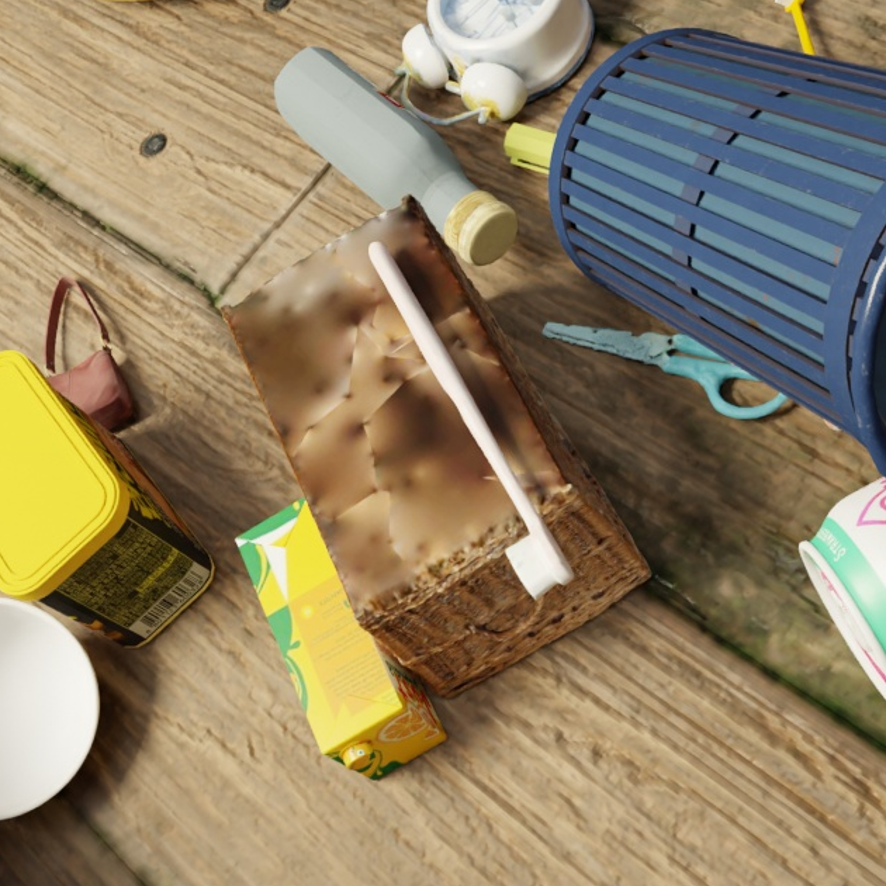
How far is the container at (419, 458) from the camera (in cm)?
59.0
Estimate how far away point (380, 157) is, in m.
0.670
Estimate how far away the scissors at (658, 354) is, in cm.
62.7
